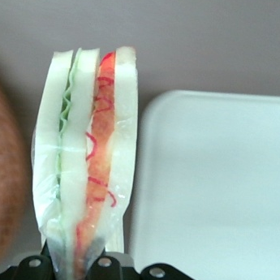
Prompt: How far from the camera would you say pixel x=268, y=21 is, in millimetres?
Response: I'd say 291 mm.

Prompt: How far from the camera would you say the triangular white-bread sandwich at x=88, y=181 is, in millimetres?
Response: I'd say 123 mm.

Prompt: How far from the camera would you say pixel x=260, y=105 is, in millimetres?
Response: I'd say 311 mm.

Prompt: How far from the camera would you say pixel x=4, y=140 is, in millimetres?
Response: I'd say 238 mm.

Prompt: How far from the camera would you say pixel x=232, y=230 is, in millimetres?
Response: I'd say 347 mm.

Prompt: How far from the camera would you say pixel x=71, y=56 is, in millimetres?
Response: I'd say 144 mm.

